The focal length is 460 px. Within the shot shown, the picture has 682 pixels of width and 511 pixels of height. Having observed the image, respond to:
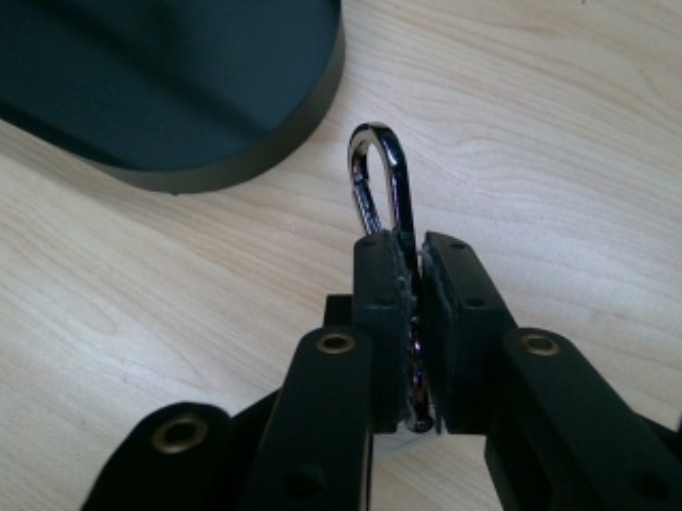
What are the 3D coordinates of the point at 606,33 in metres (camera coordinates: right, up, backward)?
(0.134, 0.112, -0.224)

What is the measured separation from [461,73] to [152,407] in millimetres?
212

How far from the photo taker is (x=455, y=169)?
216 millimetres

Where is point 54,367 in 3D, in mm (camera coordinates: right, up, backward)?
(-127, -50, -214)

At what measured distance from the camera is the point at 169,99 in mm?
230

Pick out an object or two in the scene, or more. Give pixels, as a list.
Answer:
- shiny chrome metal snap hook (384, 179)

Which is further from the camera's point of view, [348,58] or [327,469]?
[348,58]

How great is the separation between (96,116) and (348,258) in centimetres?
14.2

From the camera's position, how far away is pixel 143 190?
22.4 cm

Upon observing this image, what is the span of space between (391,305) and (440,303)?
0.012 m

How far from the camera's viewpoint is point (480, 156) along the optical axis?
0.216m

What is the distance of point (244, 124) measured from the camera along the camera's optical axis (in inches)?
8.86

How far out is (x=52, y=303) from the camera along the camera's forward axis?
0.219 metres

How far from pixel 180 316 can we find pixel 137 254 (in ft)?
0.118

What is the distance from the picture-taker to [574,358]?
0.221 ft

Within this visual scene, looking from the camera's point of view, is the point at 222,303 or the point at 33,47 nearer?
the point at 222,303

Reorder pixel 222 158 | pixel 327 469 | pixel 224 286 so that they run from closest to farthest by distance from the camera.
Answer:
pixel 327 469
pixel 222 158
pixel 224 286

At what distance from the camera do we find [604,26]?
225 millimetres
